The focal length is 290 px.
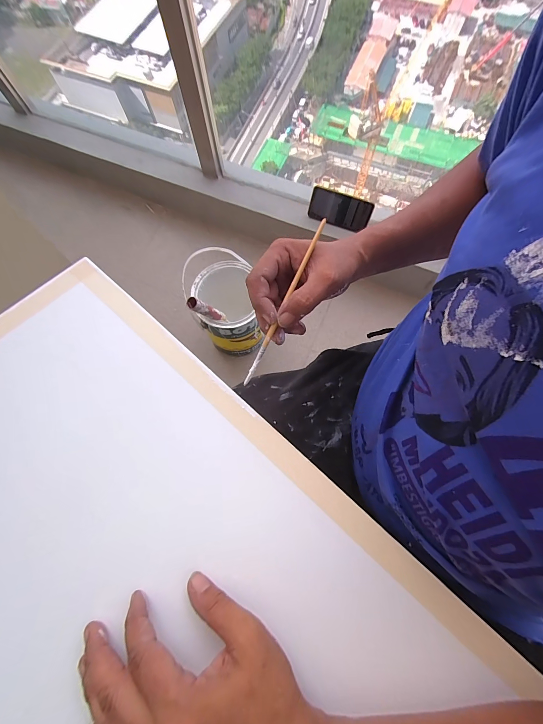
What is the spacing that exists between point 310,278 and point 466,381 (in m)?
0.153

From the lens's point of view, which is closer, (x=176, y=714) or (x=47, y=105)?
(x=176, y=714)

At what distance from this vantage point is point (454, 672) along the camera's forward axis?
0.833 feet

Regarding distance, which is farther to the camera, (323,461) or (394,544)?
(323,461)

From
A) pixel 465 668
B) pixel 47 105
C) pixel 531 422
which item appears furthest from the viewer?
pixel 47 105

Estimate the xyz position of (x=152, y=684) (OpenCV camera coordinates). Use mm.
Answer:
(-77, 209, 189)

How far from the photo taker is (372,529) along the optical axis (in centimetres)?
27.7

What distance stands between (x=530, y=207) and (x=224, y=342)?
607 mm

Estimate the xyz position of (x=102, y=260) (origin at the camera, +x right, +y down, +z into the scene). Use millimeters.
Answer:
(-525, -314, 903)

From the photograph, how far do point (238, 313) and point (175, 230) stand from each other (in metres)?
0.425

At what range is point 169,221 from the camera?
956 mm

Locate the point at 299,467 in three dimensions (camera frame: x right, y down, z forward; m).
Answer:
(0.028, 0.106, 0.292)

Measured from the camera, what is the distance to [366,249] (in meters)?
0.310

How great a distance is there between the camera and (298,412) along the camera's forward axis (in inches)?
13.42

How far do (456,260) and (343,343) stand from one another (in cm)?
63.1

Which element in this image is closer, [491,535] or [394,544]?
[491,535]

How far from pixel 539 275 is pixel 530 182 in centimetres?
5.6

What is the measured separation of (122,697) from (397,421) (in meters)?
0.279

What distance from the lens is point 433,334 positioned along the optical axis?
23.0 centimetres

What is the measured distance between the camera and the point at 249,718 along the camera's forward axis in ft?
0.595

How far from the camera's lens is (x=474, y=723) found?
209 mm

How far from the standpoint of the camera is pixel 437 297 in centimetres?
22.1

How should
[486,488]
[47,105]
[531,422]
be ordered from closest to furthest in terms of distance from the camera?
1. [531,422]
2. [486,488]
3. [47,105]
